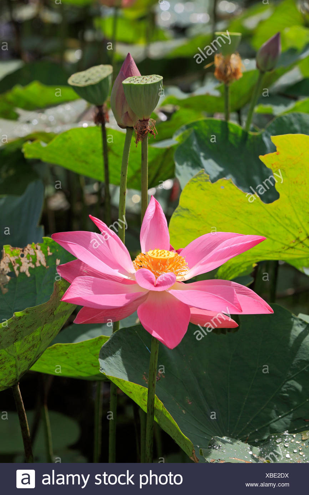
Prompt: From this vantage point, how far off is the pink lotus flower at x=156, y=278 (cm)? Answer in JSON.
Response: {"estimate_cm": 78}

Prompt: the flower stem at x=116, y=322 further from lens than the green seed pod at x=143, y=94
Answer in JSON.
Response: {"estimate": true}

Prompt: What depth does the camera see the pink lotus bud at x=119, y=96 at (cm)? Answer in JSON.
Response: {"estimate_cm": 80}

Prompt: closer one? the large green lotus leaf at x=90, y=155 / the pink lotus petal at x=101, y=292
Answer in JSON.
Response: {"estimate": "pink lotus petal"}

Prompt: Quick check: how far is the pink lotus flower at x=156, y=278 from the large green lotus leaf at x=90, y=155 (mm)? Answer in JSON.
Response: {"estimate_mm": 442}

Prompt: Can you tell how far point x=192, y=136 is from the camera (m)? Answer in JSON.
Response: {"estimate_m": 1.10}

